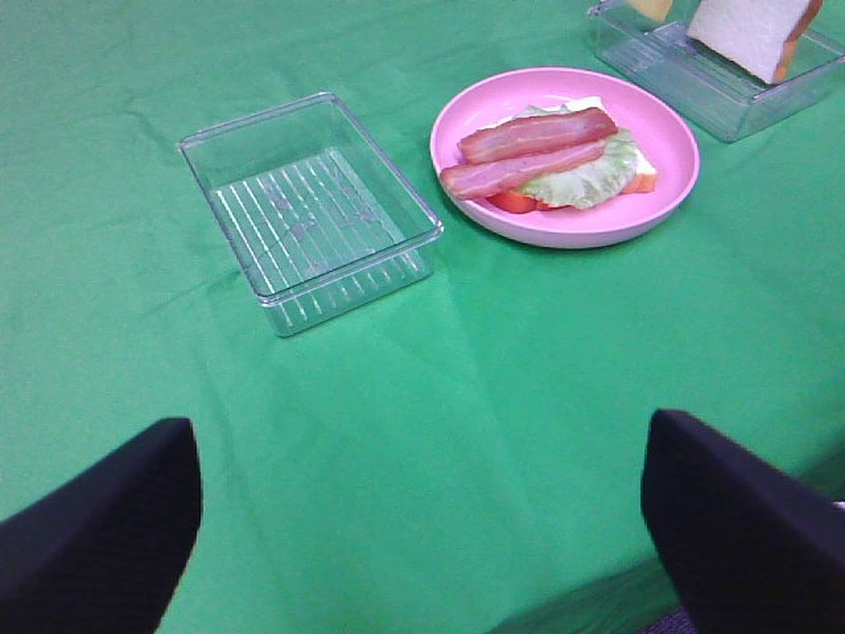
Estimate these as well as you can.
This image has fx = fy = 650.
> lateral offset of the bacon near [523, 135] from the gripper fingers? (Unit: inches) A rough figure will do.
It comes to 4 in to the right.
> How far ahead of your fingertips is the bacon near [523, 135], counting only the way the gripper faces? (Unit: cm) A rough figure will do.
Still 43 cm.
